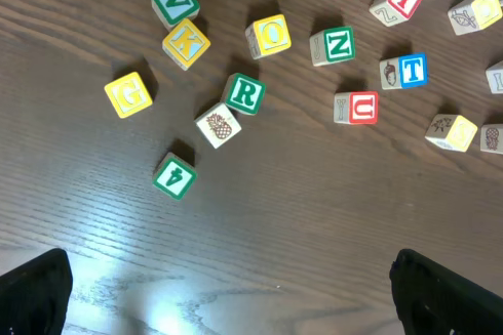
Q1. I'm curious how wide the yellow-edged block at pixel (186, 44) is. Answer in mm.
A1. 32 millimetres

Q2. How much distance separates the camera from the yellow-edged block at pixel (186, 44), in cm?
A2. 28.1 centimetres

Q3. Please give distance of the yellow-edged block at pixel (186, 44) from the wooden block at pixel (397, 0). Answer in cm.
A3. 20.5 centimetres

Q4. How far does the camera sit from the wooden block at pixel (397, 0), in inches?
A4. 12.3 inches

